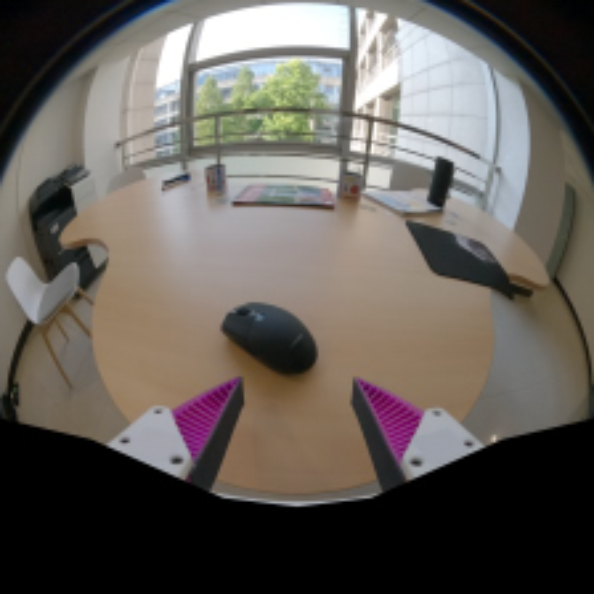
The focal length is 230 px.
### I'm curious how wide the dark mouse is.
Approximately 5.6 centimetres

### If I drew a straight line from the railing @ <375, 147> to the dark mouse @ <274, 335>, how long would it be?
Approximately 199.9 centimetres

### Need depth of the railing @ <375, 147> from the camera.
Approximately 158.1 centimetres

